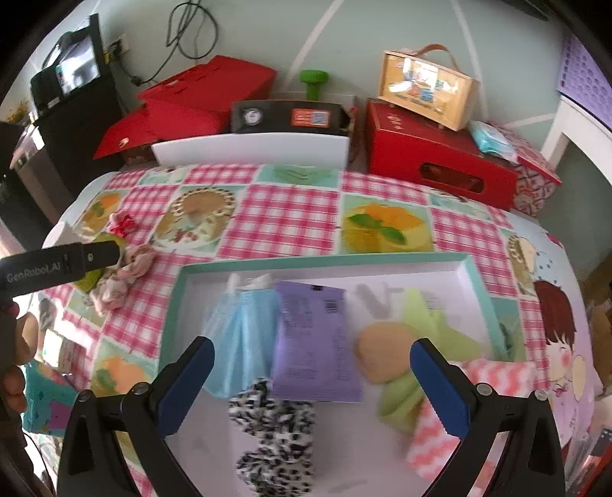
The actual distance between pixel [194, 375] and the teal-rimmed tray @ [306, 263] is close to 0.144 m.
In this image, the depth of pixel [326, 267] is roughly 0.213 m.
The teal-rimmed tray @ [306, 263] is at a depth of 0.209 m.
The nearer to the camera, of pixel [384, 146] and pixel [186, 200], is pixel [186, 200].
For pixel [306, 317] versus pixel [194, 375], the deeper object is pixel [306, 317].
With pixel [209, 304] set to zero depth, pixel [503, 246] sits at 0.044 m.
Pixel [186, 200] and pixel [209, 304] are 0.181 m apart.
